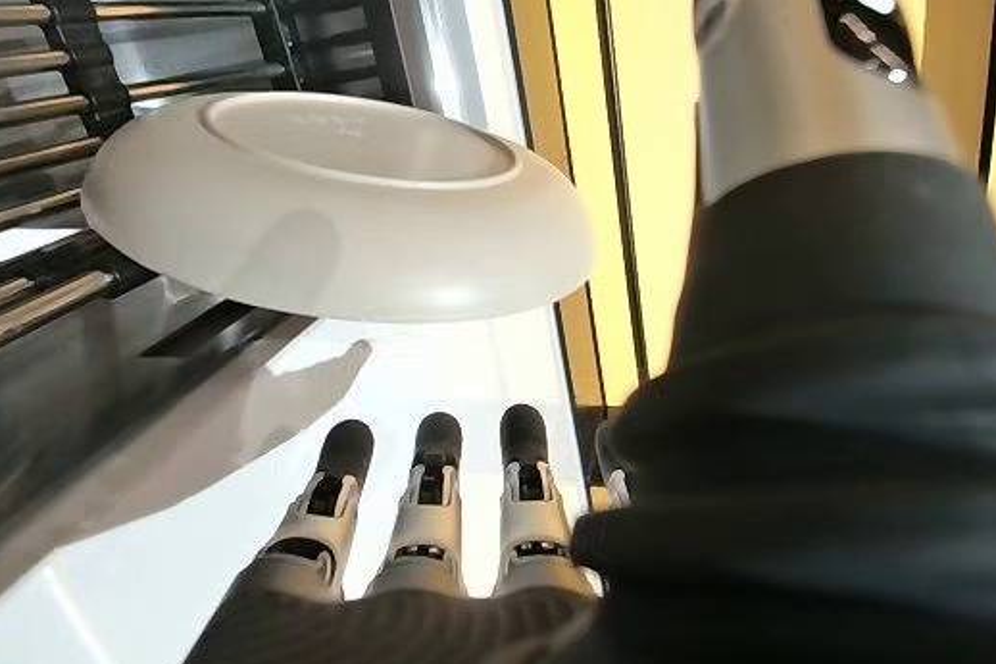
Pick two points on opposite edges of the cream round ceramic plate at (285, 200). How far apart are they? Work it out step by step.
True span ≈ 16.9 cm
Endpoints: (86, 177), (589, 236)
Span in pixels = √((589 − 86)² + (236 − 177)²) = 506 px
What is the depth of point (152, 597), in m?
0.14
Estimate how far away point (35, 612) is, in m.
0.12
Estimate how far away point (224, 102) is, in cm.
22.1
